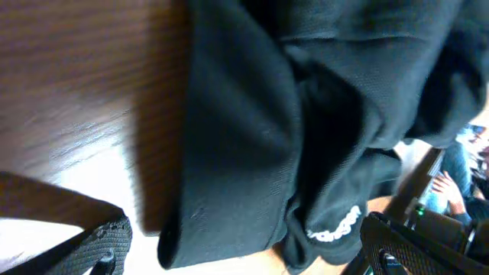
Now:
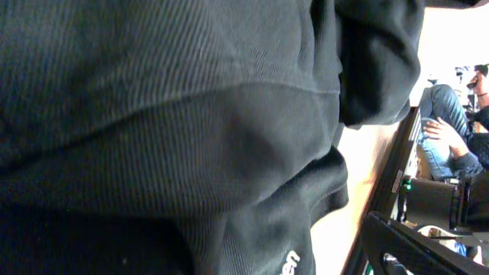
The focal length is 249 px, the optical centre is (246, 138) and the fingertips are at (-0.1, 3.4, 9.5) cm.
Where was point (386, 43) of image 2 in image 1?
[466, 79]
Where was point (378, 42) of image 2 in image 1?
[460, 77]
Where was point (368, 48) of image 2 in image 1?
[450, 80]
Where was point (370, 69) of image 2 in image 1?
[444, 96]
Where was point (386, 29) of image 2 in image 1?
[476, 68]
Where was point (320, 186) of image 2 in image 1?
[383, 169]
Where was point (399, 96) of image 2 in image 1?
[459, 124]
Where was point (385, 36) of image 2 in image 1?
[470, 73]
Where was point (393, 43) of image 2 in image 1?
[473, 80]
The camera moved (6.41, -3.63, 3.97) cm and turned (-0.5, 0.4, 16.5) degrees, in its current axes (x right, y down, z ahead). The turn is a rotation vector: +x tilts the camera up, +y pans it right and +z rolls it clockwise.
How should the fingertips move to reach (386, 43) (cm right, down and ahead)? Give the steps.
In image 1: (466, 79)
Lens distortion: small
Without the rotation = (466, 79) rotated by (0.5, -0.4, -16.5) degrees = (438, 17)
Parallax in x = 438 - 386 = 52 px
Pixels from centre = 438 - 246 = 192 px
Depth = (focal length * move right - pixels from centre * move ahead) / parallax = (249 * 6.41 - 192 * 3.97) / 52 = (1596.09 - 762.24) / 52 = 833.85 / 52 = 16.0 cm
Right of the camera ~ 9.1 cm
Down from the camera ~ -6.2 cm
Offset = (right, down, depth) - fingertips = (9.1, -6.2, 16.0) - (-0.1, 3.4, 9.5) = (9.2, -9.6, 6.5) cm
Between the fingers? no
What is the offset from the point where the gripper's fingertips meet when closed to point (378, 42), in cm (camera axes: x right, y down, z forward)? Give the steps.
In image 1: (460, 77)
Lens distortion: small
Without the rotation = (460, 77) rotated by (0.5, -0.4, -16.5) degrees = (431, 17)
Parallax in x = 431 - 378 = 53 px
Pixels from centre = 431 - 246 = 185 px
Depth = (focal length * move right - pixels from centre * move ahead) / parallax = (249 * 6.41 - 185 * 3.97) / 53 = (1596.09 - 734.45) / 53 = 861.64 / 53 = 16.3 cm
Right of the camera ~ 8.8 cm
Down from the camera ~ -6.3 cm
Offset = (right, down, depth) - fingertips = (8.8, -6.3, 16.3) - (-0.1, 3.4, 9.5) = (8.9, -9.7, 6.8) cm
Between the fingers? no
